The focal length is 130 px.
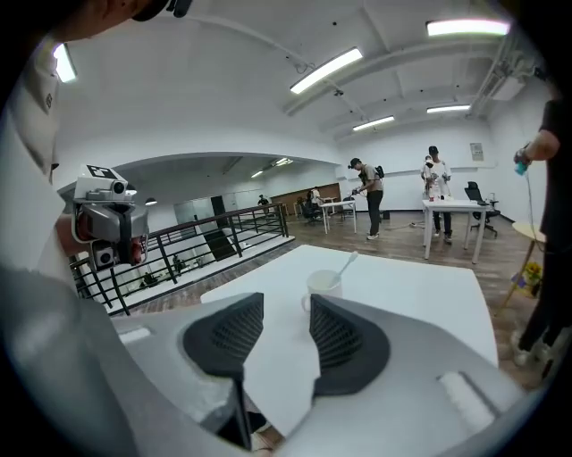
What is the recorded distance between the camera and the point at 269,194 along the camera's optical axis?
16.688 ft

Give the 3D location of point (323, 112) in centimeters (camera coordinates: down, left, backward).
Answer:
(-323.3, -100.2, -304.8)

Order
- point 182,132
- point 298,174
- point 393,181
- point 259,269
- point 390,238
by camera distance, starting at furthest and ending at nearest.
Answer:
point 298,174, point 393,181, point 390,238, point 182,132, point 259,269

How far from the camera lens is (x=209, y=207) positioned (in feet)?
16.275

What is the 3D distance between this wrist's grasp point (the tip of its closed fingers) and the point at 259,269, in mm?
519

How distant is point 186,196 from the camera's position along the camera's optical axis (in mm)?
4394

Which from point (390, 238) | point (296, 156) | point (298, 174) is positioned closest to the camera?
point (390, 238)

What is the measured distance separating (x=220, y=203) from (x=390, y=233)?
529.1 cm

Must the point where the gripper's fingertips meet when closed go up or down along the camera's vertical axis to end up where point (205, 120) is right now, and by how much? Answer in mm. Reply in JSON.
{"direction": "up", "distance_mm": 1996}

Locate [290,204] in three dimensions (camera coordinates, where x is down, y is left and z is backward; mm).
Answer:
(-893, -109, -5353)

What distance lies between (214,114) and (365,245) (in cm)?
373.5

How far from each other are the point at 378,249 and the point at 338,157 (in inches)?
163.99

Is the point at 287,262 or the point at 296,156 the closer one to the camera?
the point at 287,262

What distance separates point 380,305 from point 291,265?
14.94 inches

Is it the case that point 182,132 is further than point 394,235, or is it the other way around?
point 394,235

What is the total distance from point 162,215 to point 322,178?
22.137 ft

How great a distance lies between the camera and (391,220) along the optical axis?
3.310 metres

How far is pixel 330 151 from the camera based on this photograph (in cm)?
437.0

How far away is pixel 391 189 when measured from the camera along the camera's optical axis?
158.63 inches

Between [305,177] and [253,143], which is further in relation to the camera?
[305,177]

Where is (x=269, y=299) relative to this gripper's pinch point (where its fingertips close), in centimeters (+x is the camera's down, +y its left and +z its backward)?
(17.7, 4.9, -29.0)

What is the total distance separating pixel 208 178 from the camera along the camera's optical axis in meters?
4.542

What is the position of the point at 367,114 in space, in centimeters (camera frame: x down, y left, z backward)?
(-333.5, -238.0, -295.4)

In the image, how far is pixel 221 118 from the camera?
201.6cm

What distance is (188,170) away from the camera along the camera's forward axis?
4.303 m

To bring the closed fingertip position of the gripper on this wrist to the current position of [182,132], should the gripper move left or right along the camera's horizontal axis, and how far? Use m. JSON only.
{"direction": "left", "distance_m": 1.742}

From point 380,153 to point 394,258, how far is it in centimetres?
411.6
